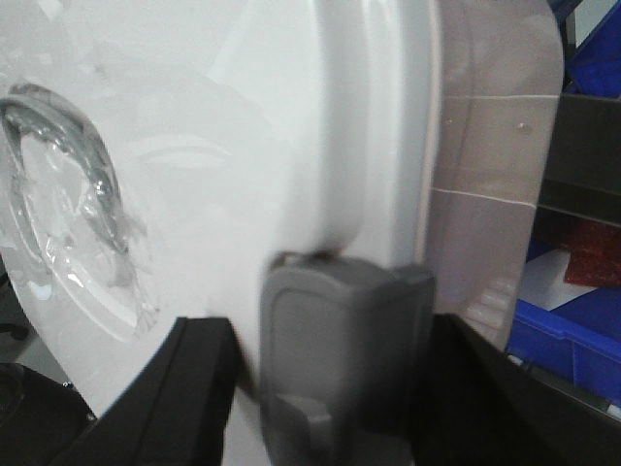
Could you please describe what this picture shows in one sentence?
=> A close-up view shows dark gripper parts at the bottom against a large, glossy white object in clear plastic, with blue, black and red items in the background on the right.
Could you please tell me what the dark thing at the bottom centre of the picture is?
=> It appears to be part of the gripper, with a dark grey, rounded fingertip.
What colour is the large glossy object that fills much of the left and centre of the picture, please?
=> White
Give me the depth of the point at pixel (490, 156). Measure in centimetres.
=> 10.5cm
